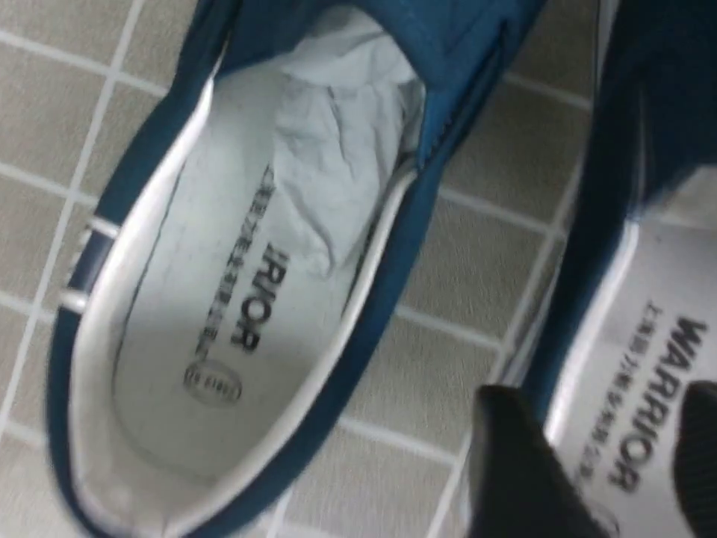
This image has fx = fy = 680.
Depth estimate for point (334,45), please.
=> ~6.0 in
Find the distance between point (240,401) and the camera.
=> ~8.3 in
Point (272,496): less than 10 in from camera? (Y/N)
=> Y
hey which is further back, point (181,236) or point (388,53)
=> point (181,236)
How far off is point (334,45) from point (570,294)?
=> ~3.1 in
